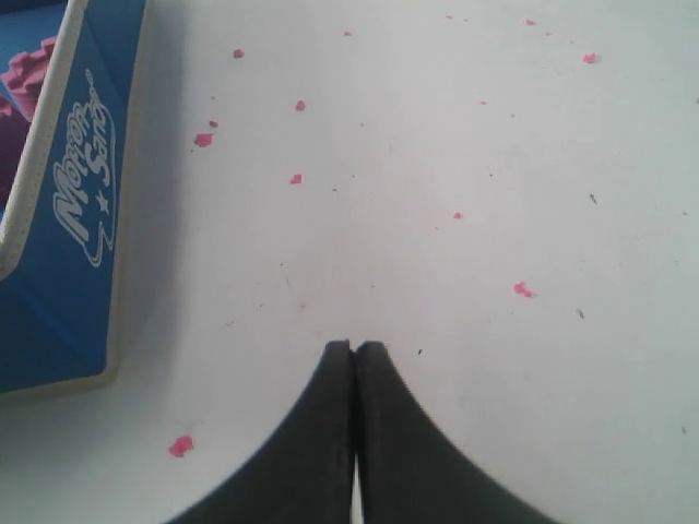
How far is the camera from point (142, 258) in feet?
0.953

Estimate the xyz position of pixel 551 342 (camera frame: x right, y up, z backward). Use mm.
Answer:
(89, -46, -237)

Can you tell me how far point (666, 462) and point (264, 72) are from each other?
1.102ft

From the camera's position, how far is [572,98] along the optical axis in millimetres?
345

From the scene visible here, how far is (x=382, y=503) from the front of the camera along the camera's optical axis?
0.204 ft

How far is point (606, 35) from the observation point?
386mm

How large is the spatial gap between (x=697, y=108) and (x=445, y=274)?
19.9cm

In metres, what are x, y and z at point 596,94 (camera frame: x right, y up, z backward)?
(0.158, 0.091, -0.345)

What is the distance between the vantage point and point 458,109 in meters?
0.349

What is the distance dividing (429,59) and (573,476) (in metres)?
0.288

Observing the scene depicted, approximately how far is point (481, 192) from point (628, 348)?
4.29 inches

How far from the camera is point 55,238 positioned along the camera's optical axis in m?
0.217

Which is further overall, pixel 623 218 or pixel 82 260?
pixel 623 218

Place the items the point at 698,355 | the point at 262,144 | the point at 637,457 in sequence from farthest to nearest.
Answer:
1. the point at 262,144
2. the point at 698,355
3. the point at 637,457

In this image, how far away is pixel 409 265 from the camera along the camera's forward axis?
271 millimetres

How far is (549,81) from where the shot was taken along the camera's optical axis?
35.9cm

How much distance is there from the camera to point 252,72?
15.71 inches

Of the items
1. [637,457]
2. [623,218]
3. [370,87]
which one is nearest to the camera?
[637,457]

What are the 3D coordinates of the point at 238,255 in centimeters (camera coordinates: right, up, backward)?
(-5.8, -1.0, -28.6)

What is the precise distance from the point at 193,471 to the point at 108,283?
10.0 cm

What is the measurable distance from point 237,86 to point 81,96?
12.9 cm

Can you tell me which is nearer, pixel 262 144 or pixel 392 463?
pixel 392 463

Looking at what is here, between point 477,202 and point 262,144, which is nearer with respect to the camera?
point 477,202
